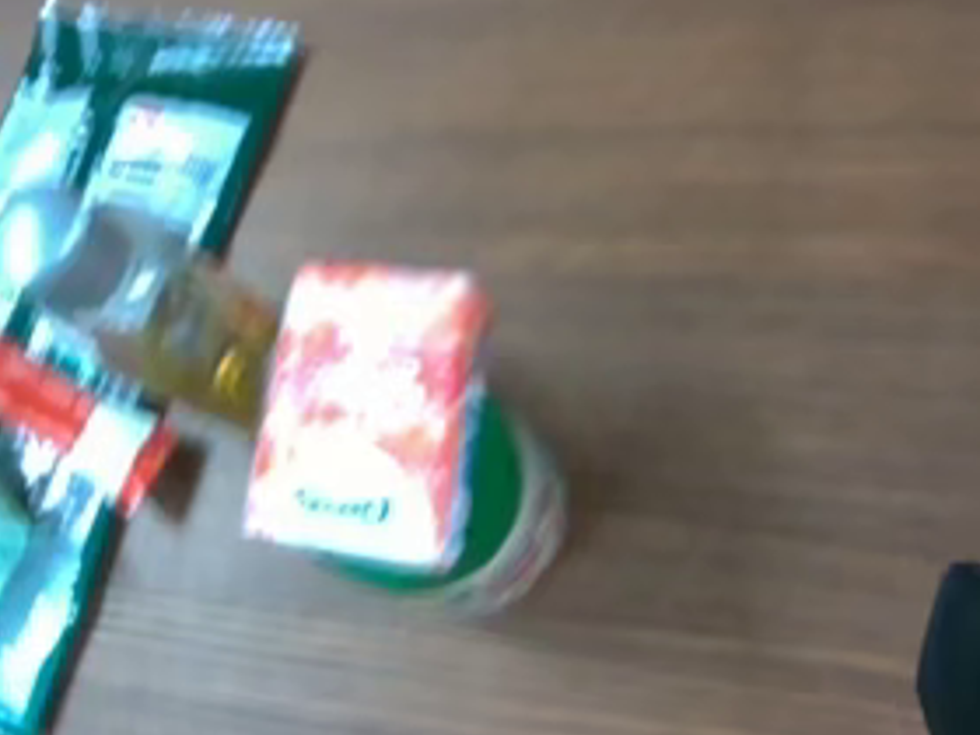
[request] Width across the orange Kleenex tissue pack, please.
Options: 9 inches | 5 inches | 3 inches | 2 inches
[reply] 2 inches
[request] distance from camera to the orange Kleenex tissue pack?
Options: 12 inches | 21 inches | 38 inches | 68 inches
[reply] 12 inches
